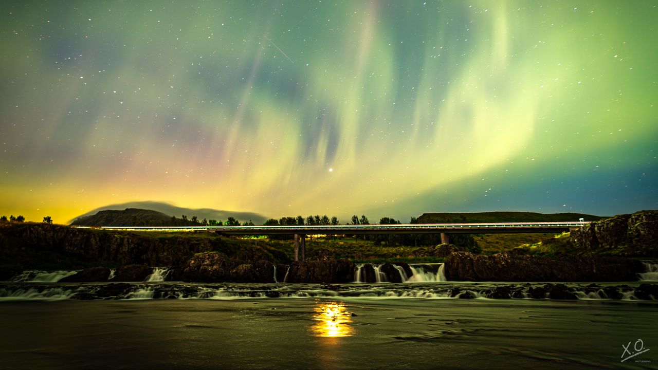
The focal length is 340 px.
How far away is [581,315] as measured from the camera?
15344 millimetres

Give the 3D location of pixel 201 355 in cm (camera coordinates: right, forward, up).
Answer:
(-272, 723, -363)

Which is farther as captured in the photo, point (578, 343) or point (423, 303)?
point (423, 303)

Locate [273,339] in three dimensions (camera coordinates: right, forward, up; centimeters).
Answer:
(-149, 918, -418)

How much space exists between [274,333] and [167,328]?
4.12m

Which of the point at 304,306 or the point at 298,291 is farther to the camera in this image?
the point at 298,291

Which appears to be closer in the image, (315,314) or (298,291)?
(315,314)

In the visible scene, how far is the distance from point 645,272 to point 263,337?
190 feet

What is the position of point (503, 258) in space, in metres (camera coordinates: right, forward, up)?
(24.28, 47.22, -10.26)

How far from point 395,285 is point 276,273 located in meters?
17.7

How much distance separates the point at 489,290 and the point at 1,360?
92.8 feet

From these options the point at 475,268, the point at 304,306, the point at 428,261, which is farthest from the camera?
the point at 428,261

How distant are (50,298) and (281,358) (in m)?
30.4

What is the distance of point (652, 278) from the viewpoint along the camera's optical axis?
44.1 metres

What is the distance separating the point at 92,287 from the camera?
107 ft

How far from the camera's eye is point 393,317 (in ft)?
48.8

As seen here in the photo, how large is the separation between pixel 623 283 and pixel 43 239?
98.4 metres

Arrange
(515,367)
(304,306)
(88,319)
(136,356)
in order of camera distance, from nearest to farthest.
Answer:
1. (515,367)
2. (136,356)
3. (88,319)
4. (304,306)

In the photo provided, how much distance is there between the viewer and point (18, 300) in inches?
1025

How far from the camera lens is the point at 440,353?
7.19 m

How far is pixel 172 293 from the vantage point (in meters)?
27.7

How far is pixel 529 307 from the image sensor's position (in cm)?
1847

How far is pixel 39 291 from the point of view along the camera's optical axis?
29.7 meters
